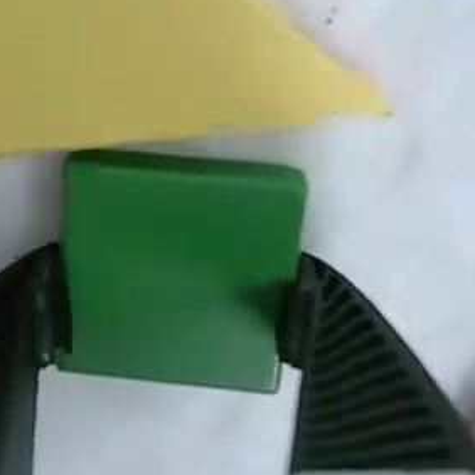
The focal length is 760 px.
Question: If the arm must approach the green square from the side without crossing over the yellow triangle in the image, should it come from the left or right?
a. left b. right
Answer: b.

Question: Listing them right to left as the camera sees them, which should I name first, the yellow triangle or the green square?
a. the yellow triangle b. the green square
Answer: b.

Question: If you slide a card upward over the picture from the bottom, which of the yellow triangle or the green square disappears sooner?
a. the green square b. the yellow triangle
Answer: a.

